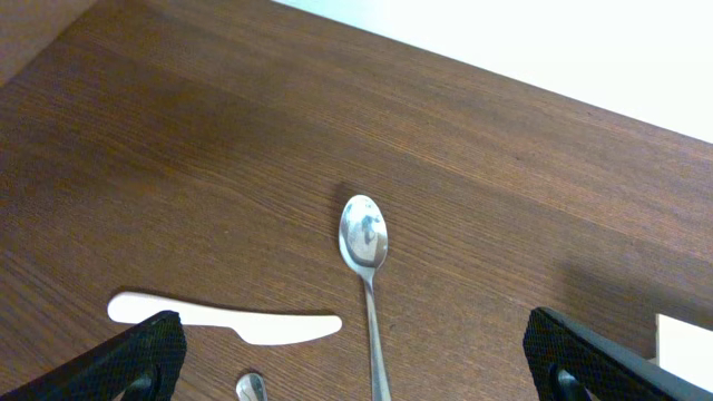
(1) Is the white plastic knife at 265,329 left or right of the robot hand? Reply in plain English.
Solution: With respect to the fingers, the white plastic knife is located on the left.
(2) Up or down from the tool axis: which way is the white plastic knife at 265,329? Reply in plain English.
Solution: In the gripper's own frame, the vertical direction toward the white plastic knife at 265,329 is down.
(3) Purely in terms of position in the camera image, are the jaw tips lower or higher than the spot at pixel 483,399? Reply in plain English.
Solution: The jaw tips are higher in the camera image.
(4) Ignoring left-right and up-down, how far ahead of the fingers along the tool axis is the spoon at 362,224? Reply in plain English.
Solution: Projected onto the approach axis, the distance from the fingertips to the spoon at 362,224 comes to 18.7 cm.
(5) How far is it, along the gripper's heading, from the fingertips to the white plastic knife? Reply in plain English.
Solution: The forward offset of the white plastic knife from the gripper's fingertips along the approach axis is 13.4 cm.
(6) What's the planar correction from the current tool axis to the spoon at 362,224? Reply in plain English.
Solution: Aligning the claw with the spoon at 362,224 in the end effector's frame takes 0.4 cm to the right and 7.5 cm down.
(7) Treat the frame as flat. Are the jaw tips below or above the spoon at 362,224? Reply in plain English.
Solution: The jaw tips appear below the spoon at 362,224 in the frame.
